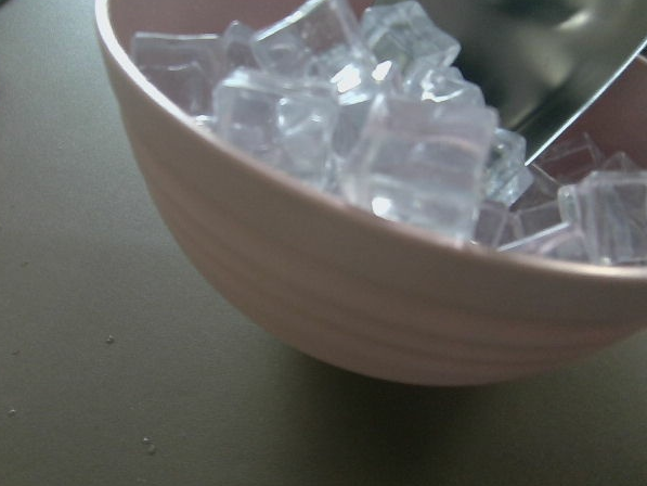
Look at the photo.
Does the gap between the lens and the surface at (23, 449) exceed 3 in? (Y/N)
Y.
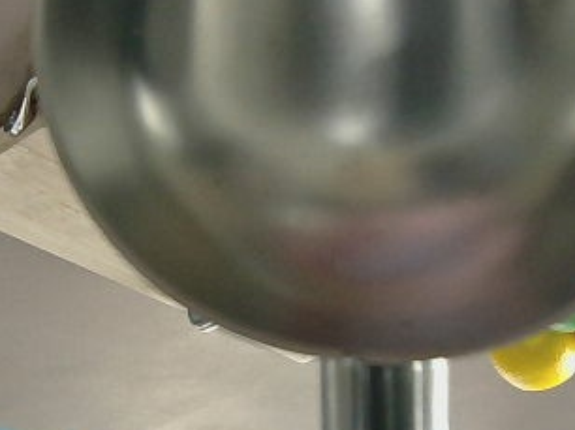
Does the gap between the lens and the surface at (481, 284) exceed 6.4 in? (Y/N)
N.
